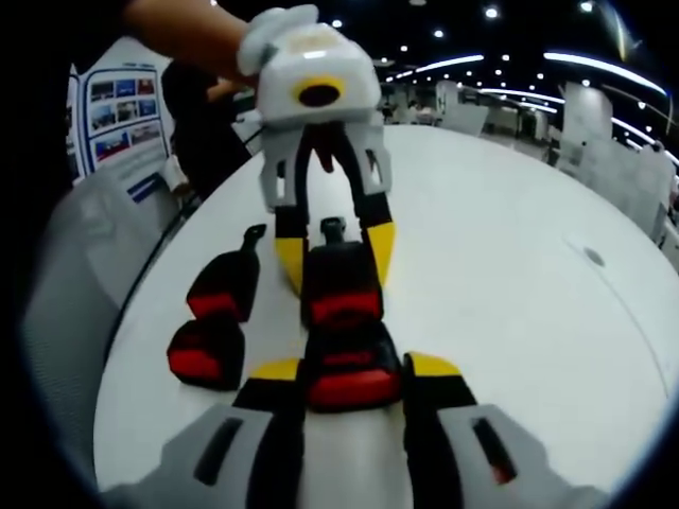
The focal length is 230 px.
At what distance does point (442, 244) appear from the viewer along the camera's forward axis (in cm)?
21.6

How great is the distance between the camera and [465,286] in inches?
6.60

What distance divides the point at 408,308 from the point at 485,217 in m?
0.191

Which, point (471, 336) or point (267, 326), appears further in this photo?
point (267, 326)

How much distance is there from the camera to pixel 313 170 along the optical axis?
480mm

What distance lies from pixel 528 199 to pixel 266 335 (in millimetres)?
444

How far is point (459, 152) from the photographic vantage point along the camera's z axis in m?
0.570

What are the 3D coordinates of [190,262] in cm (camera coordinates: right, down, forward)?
(-19.5, 0.3, 23.1)

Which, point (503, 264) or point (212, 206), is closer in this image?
point (503, 264)

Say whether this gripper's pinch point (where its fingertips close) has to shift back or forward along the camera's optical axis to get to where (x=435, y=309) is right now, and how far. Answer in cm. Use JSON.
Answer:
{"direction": "forward", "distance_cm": 2.9}

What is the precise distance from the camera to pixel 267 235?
25.8cm

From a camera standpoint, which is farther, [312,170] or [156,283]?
[312,170]

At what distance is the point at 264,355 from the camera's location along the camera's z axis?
0.438ft

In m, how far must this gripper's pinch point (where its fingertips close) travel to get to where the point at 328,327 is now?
0.027

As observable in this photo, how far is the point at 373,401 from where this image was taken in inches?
3.79

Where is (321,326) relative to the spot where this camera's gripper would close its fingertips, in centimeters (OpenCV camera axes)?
(-1.9, -2.2, 0.3)

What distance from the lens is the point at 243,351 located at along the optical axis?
13.3 centimetres

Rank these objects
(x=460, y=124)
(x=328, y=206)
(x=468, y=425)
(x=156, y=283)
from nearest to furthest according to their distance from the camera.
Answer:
(x=468, y=425)
(x=156, y=283)
(x=328, y=206)
(x=460, y=124)

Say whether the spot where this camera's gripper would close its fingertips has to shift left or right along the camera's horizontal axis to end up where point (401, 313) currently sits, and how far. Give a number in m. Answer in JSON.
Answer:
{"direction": "right", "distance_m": 0.036}

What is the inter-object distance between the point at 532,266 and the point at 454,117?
1.459m

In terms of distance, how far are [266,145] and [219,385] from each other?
0.547ft

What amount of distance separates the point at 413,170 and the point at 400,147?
260 mm

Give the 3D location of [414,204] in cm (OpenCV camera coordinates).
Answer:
(9.4, -7.7, 29.4)

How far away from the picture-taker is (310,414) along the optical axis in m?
0.102

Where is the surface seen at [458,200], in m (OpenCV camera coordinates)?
(0.168, -0.088, 0.297)

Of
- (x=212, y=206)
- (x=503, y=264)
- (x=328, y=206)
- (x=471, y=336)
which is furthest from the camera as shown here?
(x=212, y=206)
